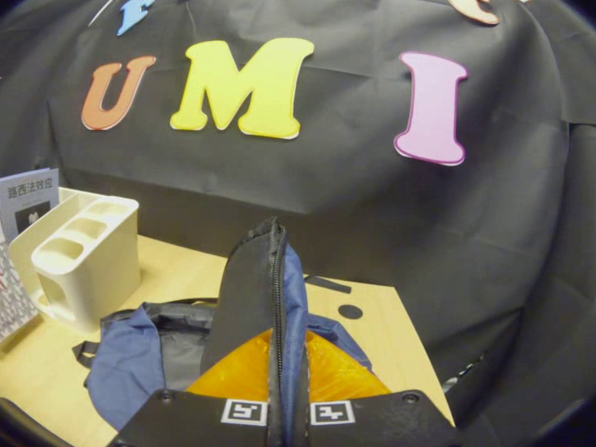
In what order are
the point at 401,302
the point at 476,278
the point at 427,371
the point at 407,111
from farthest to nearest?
the point at 401,302 > the point at 476,278 > the point at 407,111 > the point at 427,371

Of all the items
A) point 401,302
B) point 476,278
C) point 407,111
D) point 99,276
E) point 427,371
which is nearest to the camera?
point 99,276

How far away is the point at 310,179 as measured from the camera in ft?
1.886

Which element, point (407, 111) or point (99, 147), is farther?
point (99, 147)

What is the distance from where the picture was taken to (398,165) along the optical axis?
523mm

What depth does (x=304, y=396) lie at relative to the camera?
7.7 centimetres

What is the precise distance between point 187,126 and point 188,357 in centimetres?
60.4

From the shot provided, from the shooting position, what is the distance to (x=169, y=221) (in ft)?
2.198

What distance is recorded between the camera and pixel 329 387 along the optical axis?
0.083 m

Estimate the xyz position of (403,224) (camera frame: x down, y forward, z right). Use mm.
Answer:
(-1, 570, 241)

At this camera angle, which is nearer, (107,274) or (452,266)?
(107,274)

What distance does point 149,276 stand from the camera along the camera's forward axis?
20.67 inches

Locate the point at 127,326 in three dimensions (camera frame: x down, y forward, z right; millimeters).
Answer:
(179, 317, -267)

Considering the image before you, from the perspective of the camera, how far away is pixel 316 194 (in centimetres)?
58.0

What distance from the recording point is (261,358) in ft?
0.348

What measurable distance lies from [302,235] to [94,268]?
17.76 inches

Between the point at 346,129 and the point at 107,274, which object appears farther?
the point at 346,129

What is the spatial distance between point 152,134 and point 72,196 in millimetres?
340

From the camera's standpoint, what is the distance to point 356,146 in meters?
0.534

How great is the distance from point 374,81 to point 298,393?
2.055 ft

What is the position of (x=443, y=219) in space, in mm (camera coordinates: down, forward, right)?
(-15, 542, 335)

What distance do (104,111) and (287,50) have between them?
2.076 feet

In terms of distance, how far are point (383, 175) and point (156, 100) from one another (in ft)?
2.150
